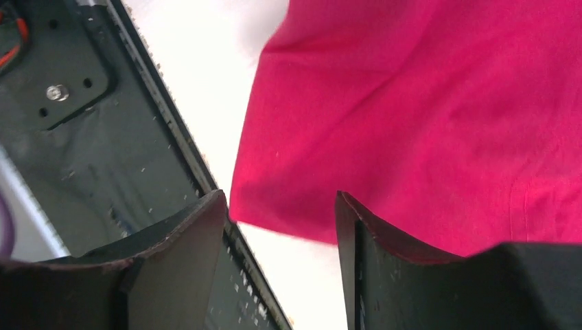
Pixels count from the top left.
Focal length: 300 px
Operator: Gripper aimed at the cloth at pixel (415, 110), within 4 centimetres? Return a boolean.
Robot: false
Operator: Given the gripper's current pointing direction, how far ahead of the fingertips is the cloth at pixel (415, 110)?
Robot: 1.9 inches
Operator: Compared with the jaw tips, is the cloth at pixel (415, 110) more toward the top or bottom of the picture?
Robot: top
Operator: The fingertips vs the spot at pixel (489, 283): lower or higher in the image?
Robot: higher
